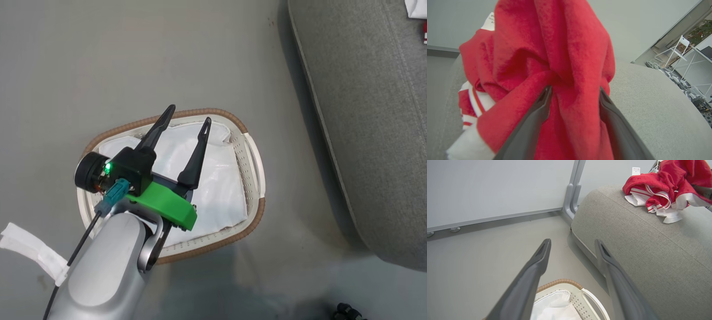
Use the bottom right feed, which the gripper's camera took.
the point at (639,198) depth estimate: 0.346 meters
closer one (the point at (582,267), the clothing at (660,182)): the clothing at (660,182)
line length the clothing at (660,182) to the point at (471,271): 0.723 meters
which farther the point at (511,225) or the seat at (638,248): the point at (511,225)
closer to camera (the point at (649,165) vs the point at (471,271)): the point at (471,271)
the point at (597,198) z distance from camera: 0.411 meters
